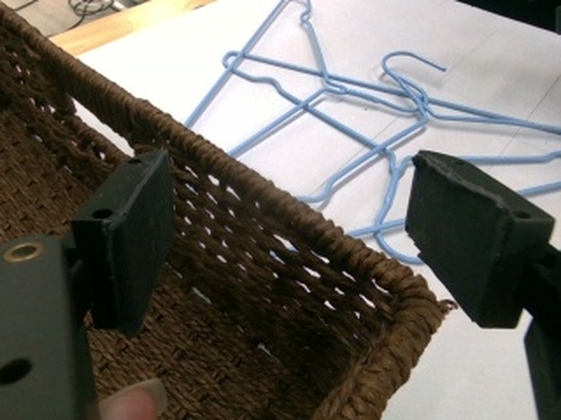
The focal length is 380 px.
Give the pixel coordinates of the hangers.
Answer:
(384, 112)

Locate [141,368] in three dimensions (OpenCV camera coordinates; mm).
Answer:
(-75, 85, 201)

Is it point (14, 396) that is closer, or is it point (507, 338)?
point (14, 396)

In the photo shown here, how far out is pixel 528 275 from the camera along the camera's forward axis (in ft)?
0.264

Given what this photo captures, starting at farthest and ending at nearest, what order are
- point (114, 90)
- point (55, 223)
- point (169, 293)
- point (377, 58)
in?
point (377, 58), point (55, 223), point (169, 293), point (114, 90)

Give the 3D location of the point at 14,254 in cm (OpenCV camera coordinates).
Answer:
(-5.2, 0.9, 7.2)

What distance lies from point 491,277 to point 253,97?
12.53 inches

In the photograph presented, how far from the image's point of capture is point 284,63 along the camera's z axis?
405 millimetres

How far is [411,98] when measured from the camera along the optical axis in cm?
38.6

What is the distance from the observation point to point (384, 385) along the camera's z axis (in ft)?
0.313

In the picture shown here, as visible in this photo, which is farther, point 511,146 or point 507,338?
point 511,146

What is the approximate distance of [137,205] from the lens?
8.5cm

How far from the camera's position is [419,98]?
38.5 centimetres

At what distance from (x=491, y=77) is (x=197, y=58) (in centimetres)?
32.0

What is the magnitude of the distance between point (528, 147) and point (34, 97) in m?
0.406

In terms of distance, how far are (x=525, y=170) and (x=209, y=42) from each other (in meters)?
0.342

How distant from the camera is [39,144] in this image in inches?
11.81

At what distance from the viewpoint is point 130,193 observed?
0.084 m
